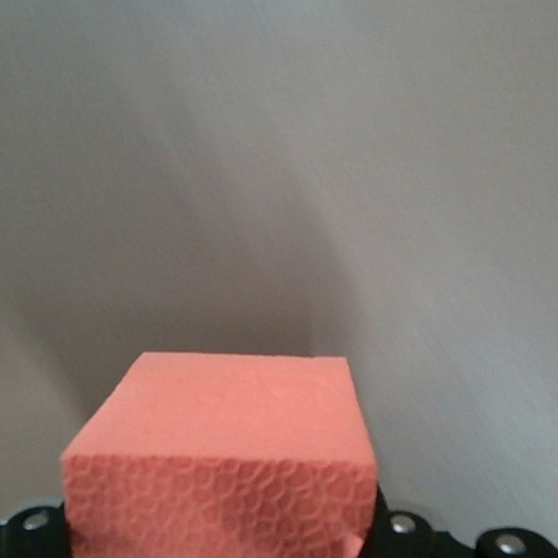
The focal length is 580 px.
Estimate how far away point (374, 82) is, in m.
0.174
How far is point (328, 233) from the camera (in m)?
0.181
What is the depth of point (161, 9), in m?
0.174
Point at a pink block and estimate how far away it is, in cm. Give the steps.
Pixel: (218, 480)
Edge pixels: (64, 486), (374, 486)
Apparent size = 374 - 64 = 310 px
Real size: about 5.9 cm
Distance = focal length * real size / apparent size = 580 * 5.9 / 310 = 11.0 cm
